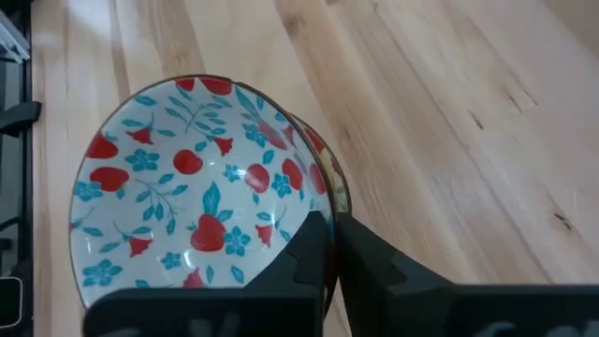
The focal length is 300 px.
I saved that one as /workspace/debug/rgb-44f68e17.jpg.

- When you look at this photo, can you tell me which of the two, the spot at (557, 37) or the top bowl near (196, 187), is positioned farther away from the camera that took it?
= spot at (557, 37)
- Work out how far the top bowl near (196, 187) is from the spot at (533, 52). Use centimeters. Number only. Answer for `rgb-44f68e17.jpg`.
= 24.0
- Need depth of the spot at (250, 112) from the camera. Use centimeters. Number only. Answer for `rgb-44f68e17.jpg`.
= 12.5
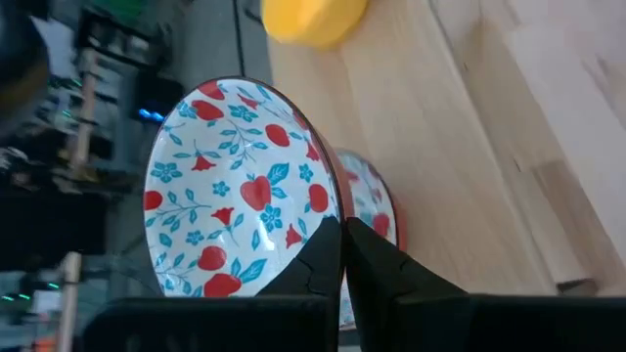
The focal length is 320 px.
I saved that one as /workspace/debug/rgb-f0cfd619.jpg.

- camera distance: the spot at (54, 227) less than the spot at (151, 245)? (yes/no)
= No
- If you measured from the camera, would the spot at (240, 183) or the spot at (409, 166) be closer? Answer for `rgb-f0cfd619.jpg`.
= spot at (240, 183)
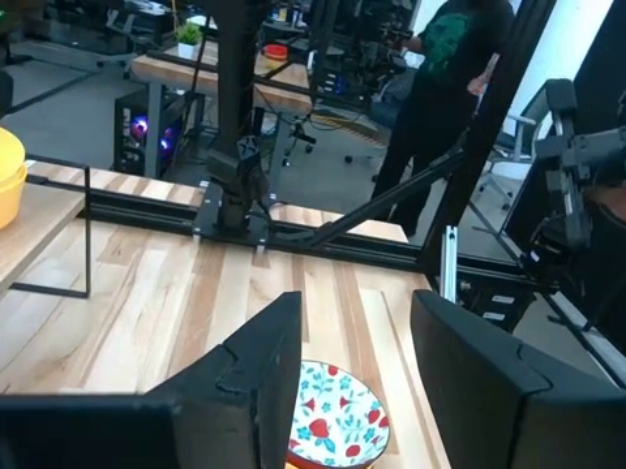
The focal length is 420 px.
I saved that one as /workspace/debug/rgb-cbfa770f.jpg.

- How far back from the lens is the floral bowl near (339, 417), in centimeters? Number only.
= 40.8
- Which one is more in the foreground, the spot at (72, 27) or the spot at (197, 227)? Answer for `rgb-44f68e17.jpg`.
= spot at (197, 227)
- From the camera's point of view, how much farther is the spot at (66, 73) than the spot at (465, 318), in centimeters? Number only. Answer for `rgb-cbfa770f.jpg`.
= 403.6
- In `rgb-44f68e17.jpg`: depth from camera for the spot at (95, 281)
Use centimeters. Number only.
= 13.2
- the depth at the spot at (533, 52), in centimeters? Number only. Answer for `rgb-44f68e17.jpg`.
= 20.9
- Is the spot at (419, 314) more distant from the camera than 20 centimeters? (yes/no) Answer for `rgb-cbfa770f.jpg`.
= No
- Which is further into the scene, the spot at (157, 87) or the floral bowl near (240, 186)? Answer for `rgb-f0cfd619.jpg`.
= spot at (157, 87)
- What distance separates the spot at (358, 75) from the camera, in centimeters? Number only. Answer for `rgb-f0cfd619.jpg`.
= 29.4
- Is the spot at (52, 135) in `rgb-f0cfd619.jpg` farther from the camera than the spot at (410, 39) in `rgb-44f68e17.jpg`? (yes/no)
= Yes
